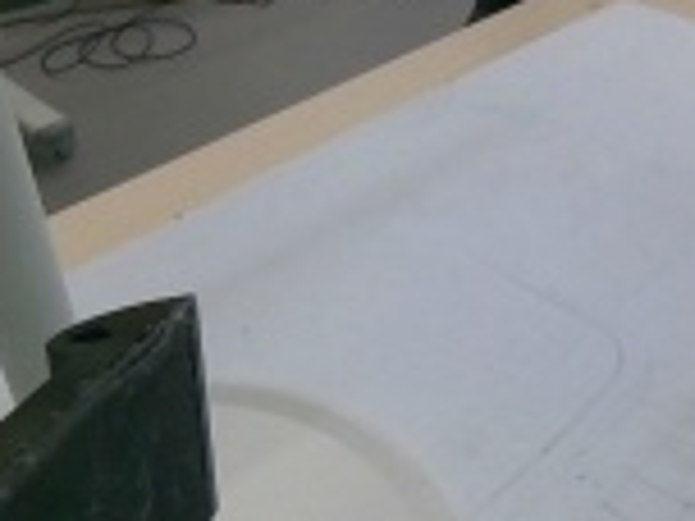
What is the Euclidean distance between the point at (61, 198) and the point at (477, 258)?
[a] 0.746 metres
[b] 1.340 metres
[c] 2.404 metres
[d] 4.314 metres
[b]
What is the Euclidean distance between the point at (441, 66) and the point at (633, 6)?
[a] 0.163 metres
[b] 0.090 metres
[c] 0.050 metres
[a]
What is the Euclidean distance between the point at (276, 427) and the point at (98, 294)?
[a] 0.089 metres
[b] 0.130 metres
[b]
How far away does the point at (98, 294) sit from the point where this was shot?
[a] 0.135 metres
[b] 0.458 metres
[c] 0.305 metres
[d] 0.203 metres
[b]
